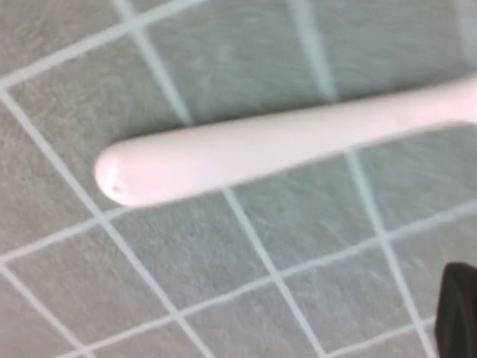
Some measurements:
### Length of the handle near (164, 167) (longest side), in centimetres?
11.0 cm

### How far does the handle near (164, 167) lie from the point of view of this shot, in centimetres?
15.6 cm

